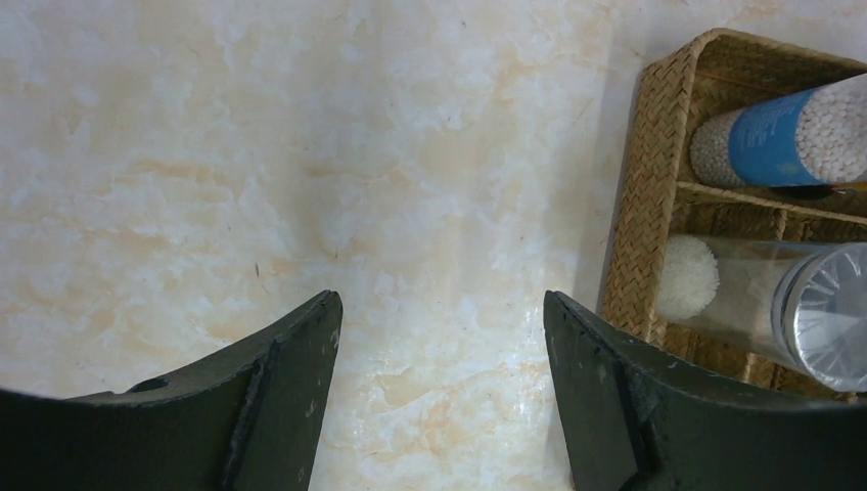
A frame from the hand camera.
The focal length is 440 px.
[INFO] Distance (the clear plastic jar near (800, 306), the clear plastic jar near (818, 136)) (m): 0.107
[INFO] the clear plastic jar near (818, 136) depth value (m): 0.242
